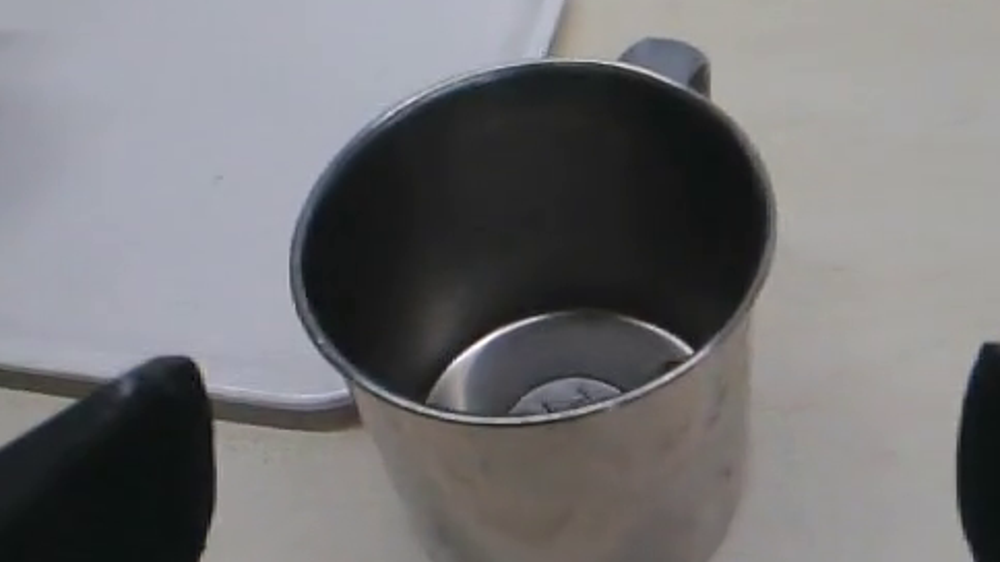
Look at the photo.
Prompt: At a 30 millimeters opening, is the mug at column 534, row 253 too wide for the gripper fingers?
Response: yes

Prompt: Please say whether the mug appears left or right of the tray at column 174, row 75 in the photo.
Response: right

Prompt: The tray at column 174, row 75 is fixed in place. Closer to the camera or farther from it: which way does the mug have to go to reach it?
Response: farther

Prompt: Which direction in the image, down or up, should the tray at column 174, row 75 be moved toward the mug?
Response: down

